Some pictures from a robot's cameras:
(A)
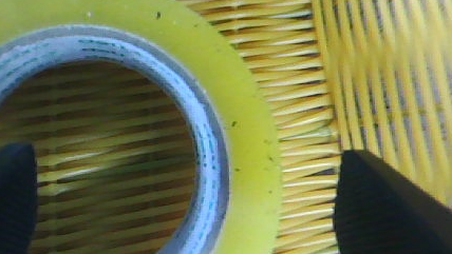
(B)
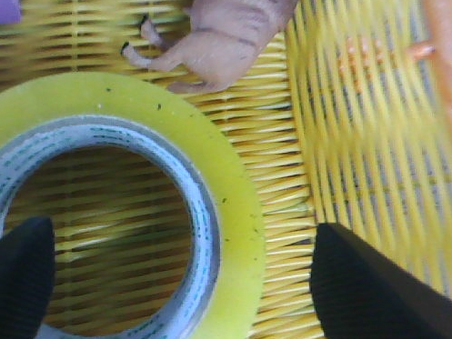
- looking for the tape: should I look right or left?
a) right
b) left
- b) left
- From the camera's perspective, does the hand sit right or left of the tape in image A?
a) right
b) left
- a) right
